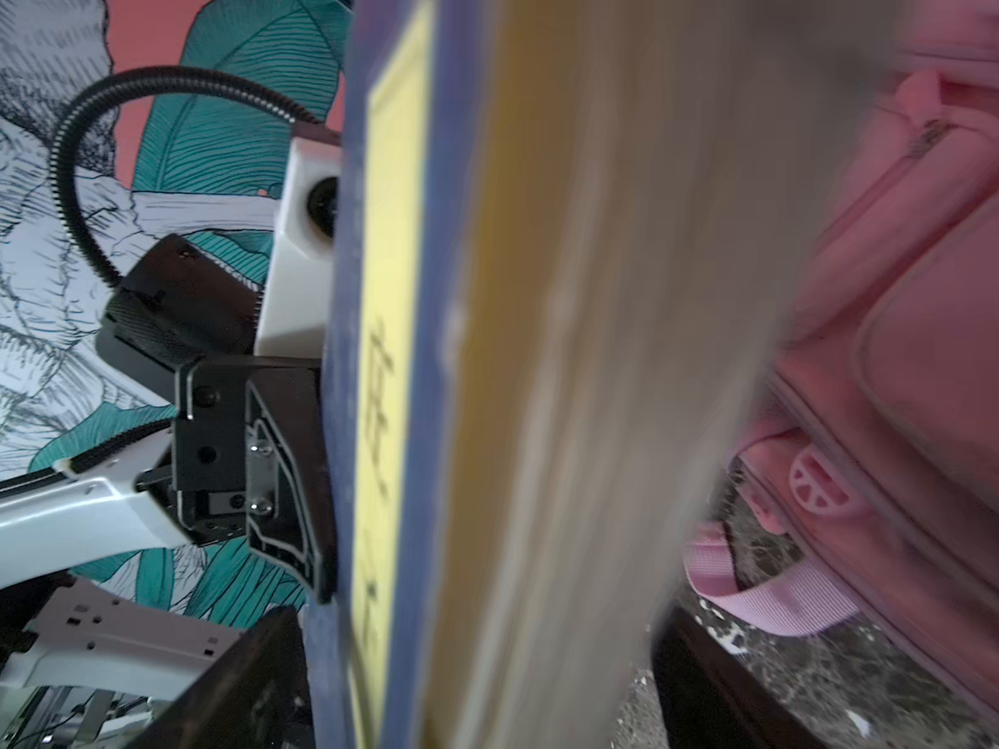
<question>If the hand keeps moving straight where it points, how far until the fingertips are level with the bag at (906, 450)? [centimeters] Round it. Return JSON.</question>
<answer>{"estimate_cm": 7}</answer>
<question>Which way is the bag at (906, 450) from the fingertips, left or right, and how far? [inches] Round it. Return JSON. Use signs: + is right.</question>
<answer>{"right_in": 6}</answer>
